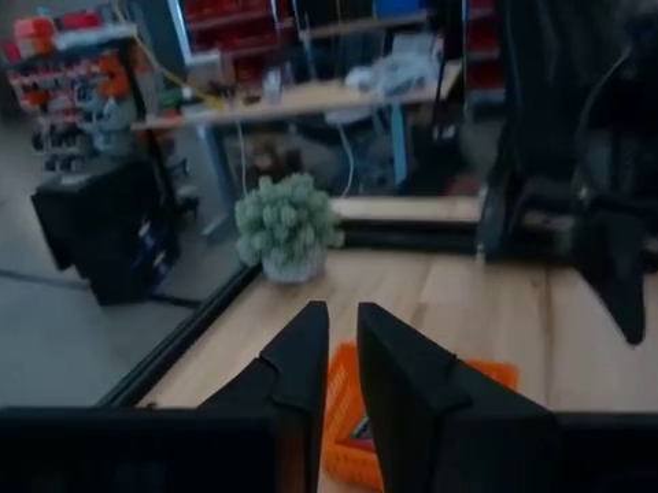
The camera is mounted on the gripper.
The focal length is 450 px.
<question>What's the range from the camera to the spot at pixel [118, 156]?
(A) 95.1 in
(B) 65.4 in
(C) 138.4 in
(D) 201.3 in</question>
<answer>A</answer>
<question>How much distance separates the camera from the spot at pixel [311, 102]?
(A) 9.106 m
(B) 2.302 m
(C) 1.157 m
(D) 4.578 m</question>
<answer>B</answer>
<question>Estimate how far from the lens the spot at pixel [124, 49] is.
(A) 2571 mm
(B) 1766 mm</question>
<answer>A</answer>
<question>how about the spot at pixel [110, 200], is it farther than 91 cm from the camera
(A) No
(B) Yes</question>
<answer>B</answer>
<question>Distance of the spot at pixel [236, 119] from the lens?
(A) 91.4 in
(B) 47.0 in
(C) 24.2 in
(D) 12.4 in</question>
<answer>A</answer>
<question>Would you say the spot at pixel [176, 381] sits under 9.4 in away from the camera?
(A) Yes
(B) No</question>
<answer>B</answer>
